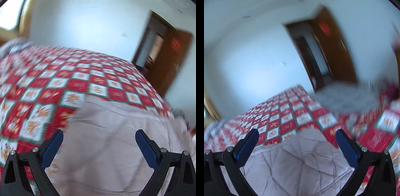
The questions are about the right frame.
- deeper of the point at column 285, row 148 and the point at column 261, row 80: the point at column 261, row 80
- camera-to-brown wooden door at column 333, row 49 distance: 1.91 m
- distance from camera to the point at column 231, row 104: 1.81 m
